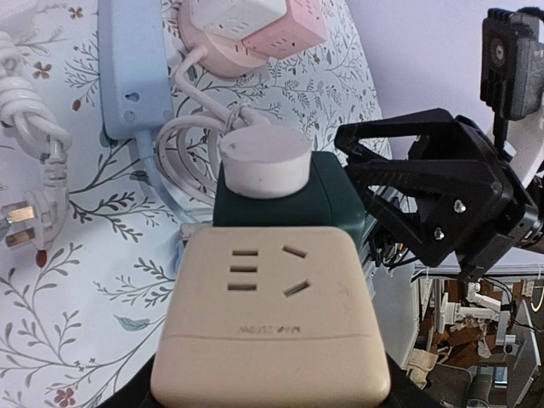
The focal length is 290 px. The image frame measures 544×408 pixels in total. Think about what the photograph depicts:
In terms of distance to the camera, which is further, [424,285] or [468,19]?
[424,285]

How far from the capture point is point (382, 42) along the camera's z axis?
0.592 metres

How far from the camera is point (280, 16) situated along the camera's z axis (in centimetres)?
19.8

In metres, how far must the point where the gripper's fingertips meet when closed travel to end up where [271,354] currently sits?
0.041

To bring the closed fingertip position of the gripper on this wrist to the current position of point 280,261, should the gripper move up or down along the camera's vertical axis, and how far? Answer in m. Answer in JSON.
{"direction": "up", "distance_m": 0.035}

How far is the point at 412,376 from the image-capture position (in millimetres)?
1356

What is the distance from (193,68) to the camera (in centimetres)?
23.3

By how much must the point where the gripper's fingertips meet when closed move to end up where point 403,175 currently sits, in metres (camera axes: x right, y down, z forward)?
(0.062, -0.064, 0.032)

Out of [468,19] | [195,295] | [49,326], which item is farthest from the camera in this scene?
[468,19]

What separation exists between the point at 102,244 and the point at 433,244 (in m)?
0.200

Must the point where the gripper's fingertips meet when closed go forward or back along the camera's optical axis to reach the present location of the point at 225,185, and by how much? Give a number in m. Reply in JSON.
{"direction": "forward", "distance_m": 0.017}

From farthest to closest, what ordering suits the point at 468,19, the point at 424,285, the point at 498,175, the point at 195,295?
1. the point at 424,285
2. the point at 468,19
3. the point at 498,175
4. the point at 195,295

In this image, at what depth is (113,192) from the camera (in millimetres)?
177

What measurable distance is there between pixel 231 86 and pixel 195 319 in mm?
247

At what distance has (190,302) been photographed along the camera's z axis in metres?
0.068

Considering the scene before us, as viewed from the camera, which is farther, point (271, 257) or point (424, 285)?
point (424, 285)

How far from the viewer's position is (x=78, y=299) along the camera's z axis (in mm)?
150

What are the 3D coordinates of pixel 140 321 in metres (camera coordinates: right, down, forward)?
(-0.092, 0.087, 0.182)

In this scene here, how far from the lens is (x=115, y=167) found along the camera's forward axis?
179 mm

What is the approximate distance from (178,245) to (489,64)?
238 mm

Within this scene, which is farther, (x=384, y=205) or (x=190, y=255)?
(x=384, y=205)

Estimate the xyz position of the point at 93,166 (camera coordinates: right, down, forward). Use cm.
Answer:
(-11.6, -2.2, 16.7)

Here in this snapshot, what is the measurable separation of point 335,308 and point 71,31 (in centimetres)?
23.0

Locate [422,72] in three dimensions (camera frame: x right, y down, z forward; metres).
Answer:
(0.355, -0.297, 0.567)

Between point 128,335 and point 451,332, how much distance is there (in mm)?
4587

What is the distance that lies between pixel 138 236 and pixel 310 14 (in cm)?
23.6

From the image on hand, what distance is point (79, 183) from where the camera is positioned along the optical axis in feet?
0.520
